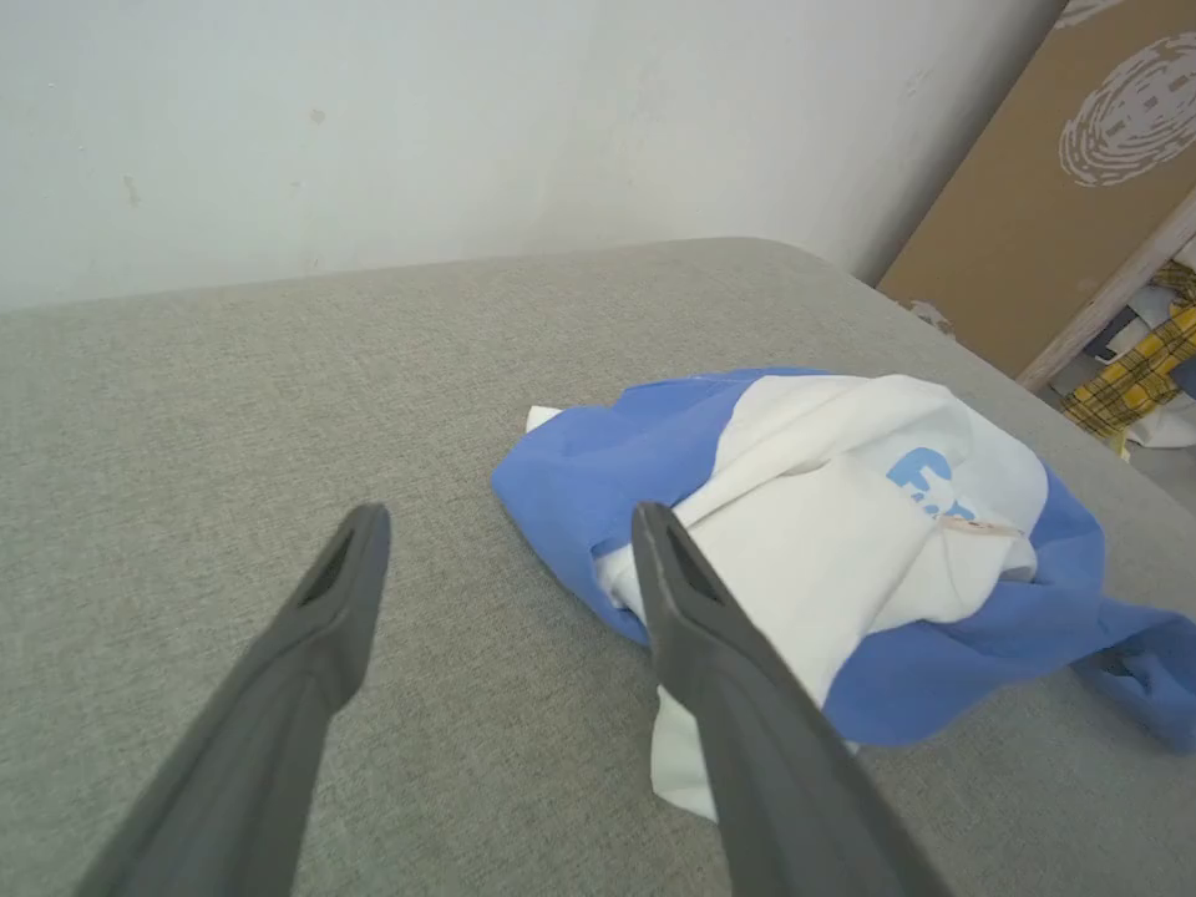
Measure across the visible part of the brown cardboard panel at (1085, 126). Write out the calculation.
Real size ≈ 23.1 cm
Opposite edges: (1025, 71), (1174, 207)
Size in pixels = sqrt((1174 - 1025)^2 + (207 - 71)^2) = 202 px
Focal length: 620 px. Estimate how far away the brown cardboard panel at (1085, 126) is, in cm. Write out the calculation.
Distance = focal length * real size / size in pixels = 620 * 23.1 / 202 = 70.9 cm
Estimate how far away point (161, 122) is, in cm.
37.8
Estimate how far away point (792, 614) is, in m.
0.156
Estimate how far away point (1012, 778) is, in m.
0.209
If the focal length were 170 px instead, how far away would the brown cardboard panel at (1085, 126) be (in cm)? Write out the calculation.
Distance = focal length * real size / size in pixels = 170 * 23.1 / 202 = 19.4 cm
